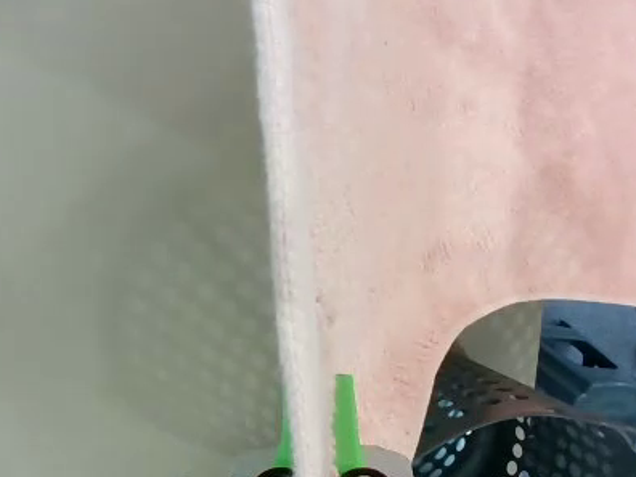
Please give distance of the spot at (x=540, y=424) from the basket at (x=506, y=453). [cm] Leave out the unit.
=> 7.1
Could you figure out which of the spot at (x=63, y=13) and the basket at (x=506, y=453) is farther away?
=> basket at (x=506, y=453)
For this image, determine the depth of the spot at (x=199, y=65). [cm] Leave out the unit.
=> 45.6
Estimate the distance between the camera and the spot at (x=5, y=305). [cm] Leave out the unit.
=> 45.0
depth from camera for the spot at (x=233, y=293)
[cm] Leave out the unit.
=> 49.2
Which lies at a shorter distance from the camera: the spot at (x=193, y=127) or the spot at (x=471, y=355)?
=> spot at (x=193, y=127)
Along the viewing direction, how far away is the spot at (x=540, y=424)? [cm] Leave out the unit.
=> 49.2
